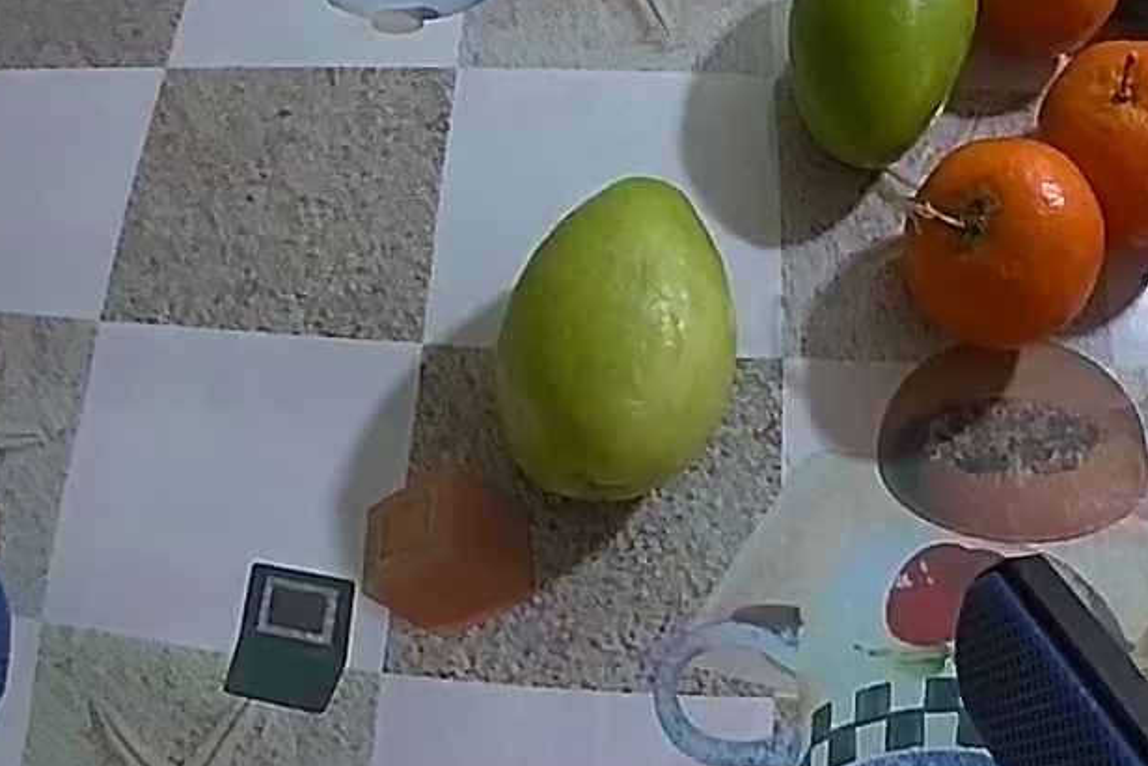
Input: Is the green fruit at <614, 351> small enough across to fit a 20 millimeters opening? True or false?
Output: False
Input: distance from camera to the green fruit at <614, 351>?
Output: 172 millimeters
